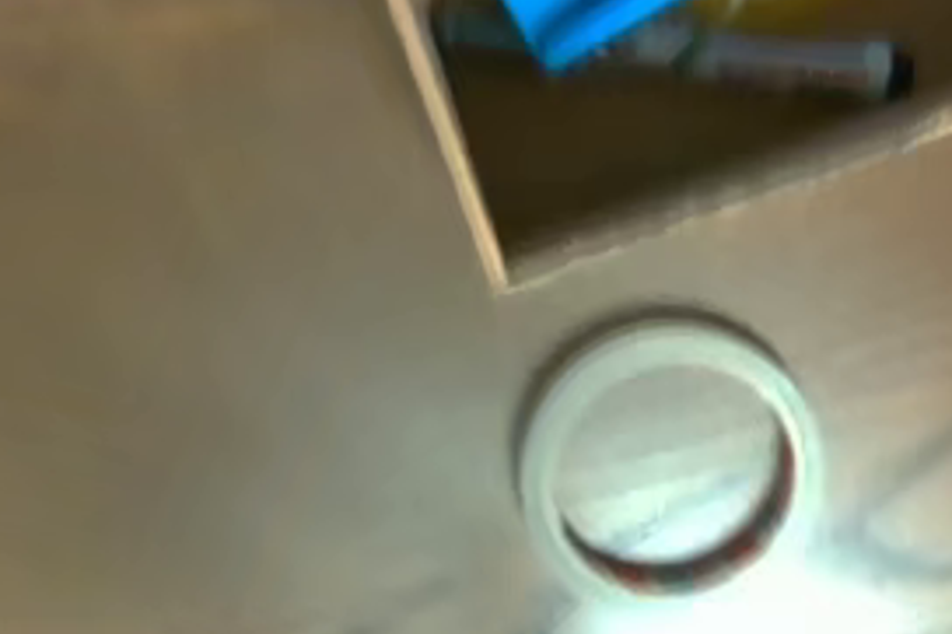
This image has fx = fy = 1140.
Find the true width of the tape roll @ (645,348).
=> approximately 10 cm
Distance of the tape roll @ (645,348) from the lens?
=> approximately 34 cm
